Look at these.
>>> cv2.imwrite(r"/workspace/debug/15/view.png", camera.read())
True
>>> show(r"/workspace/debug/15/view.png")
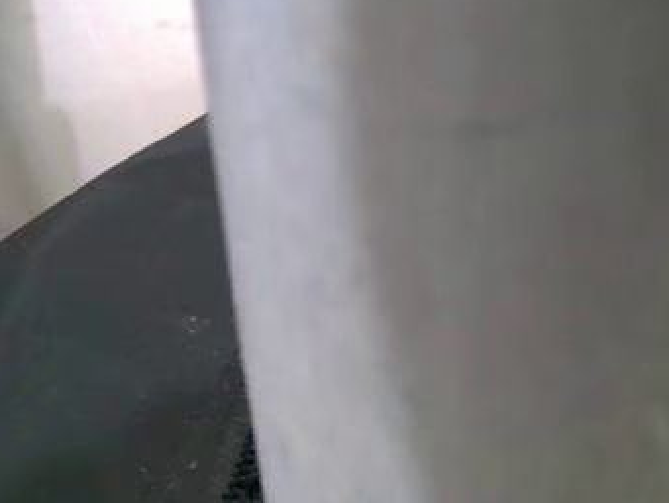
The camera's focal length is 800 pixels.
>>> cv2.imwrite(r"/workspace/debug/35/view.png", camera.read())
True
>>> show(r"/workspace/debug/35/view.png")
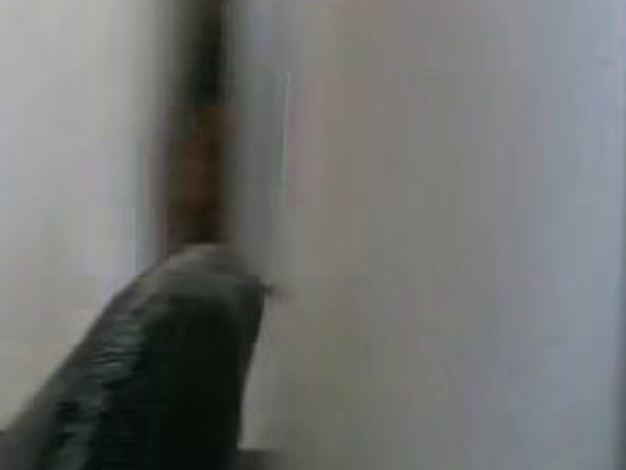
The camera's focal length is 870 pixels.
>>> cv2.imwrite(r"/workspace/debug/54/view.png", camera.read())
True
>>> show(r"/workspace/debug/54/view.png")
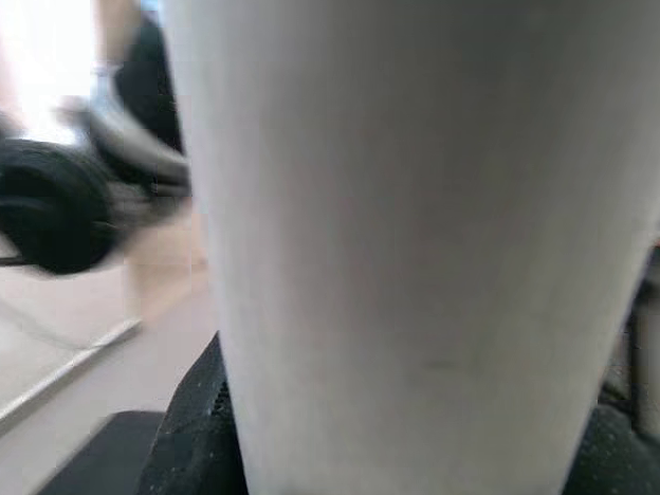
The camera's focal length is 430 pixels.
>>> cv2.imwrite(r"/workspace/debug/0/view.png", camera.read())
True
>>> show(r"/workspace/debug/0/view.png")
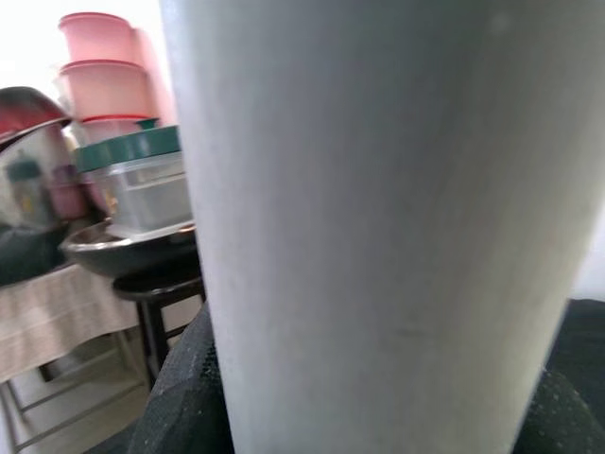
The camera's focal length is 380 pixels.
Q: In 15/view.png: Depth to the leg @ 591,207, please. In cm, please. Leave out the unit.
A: 4.8
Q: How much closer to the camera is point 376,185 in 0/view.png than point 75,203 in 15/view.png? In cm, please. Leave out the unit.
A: 35.4
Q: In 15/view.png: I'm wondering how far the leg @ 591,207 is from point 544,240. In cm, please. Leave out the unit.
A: 0.4
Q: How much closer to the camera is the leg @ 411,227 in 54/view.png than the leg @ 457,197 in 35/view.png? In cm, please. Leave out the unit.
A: 2.4
